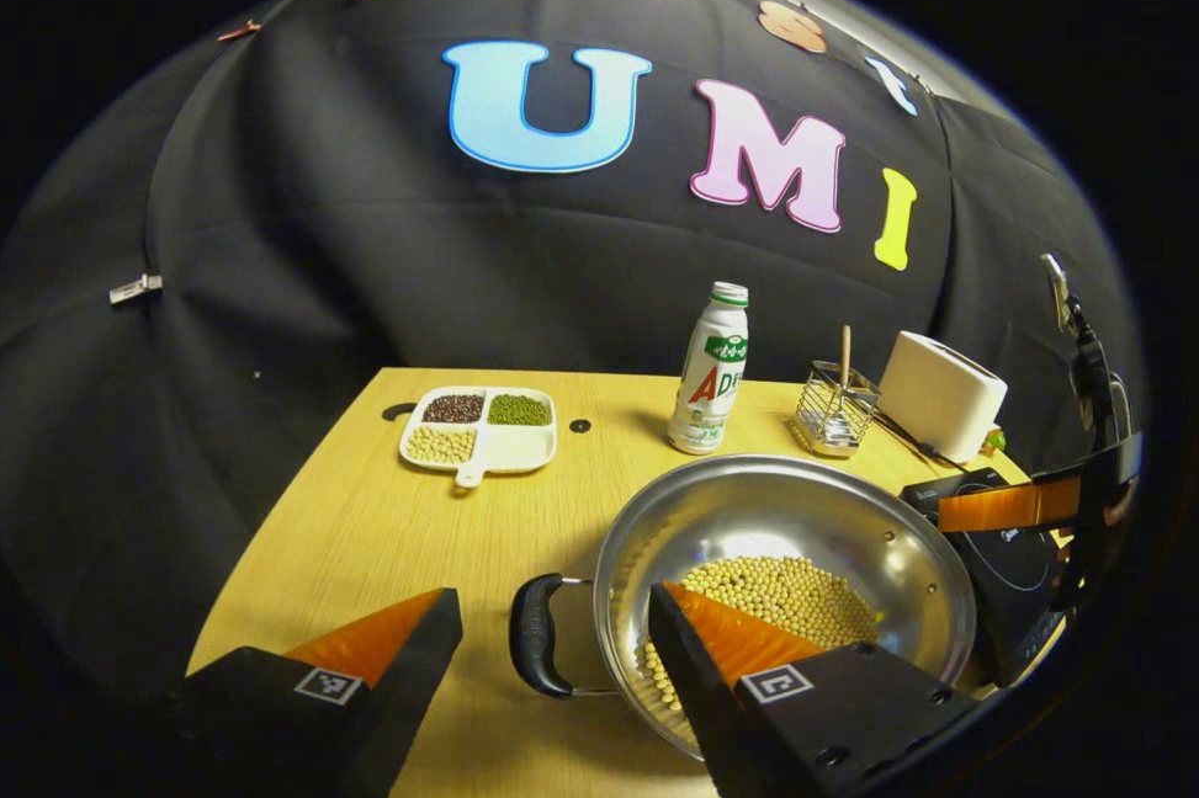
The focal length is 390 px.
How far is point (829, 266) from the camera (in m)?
0.590
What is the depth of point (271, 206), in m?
0.408
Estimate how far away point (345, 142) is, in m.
0.384
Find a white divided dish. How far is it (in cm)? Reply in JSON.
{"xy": [514, 450], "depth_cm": 37.8}
